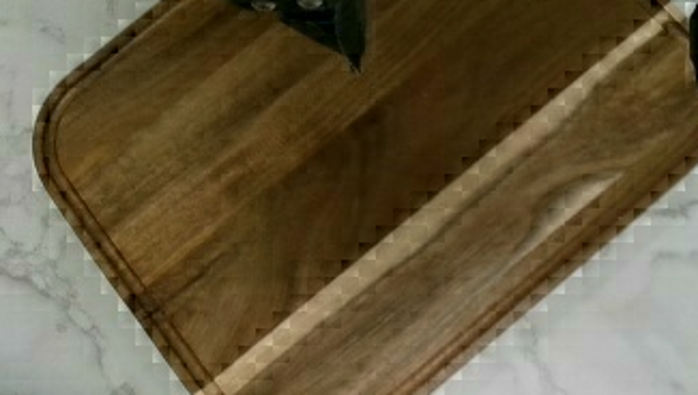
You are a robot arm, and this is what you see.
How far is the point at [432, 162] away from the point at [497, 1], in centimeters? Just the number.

11.7

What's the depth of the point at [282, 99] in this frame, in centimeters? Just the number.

43.9

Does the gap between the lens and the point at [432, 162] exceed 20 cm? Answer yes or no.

Yes.

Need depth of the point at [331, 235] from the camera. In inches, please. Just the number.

16.4

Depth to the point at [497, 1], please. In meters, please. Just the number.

0.433

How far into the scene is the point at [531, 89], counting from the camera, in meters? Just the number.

0.419

